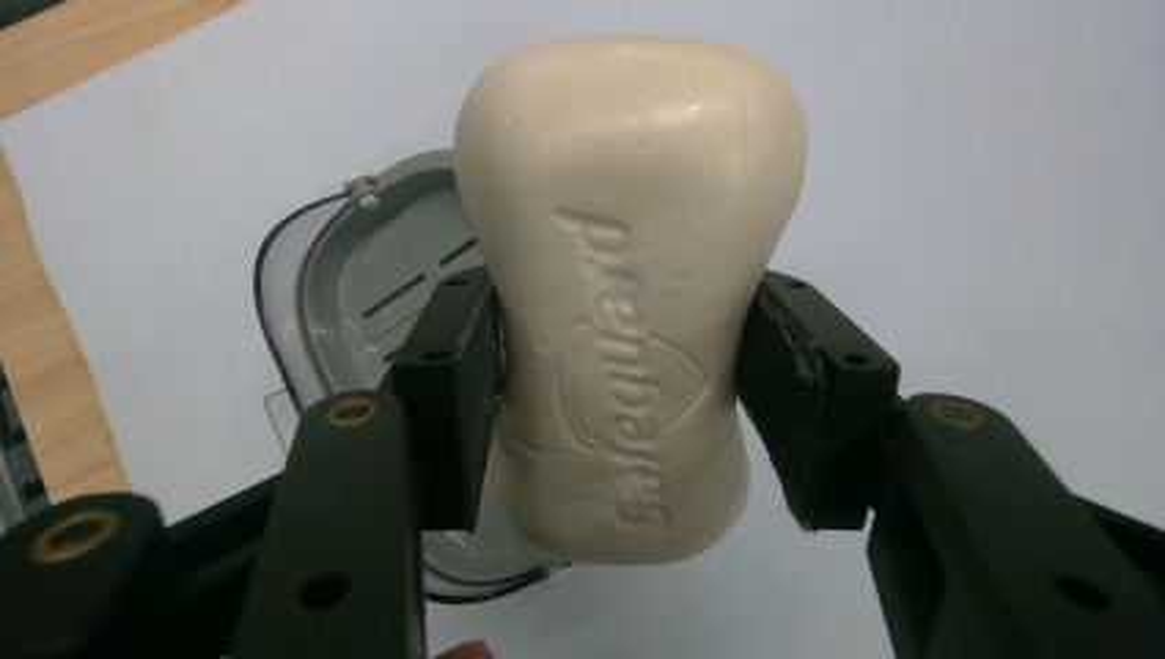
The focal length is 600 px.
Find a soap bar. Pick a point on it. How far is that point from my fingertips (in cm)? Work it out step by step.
Where the fingertips would meet: at (609, 304), depth ~ 10.8 cm
Soap bar: at (627, 144), depth ~ 8.5 cm
Ahead = object depth - fingertip depth = 8.5 - 10.8 = -2.3 cm
Right of the fingertips ~ 0.2 cm
Down from the fingertips ~ -2.2 cm
Total distance = sqrt(ahead**2 + right**2 + down**2) = sqrt((-2.3)**2 + 0.2**2 + (-2.2)**2) = 3.2 cm
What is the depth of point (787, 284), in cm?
10.3
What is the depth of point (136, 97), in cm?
23.5
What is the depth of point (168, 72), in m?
0.237
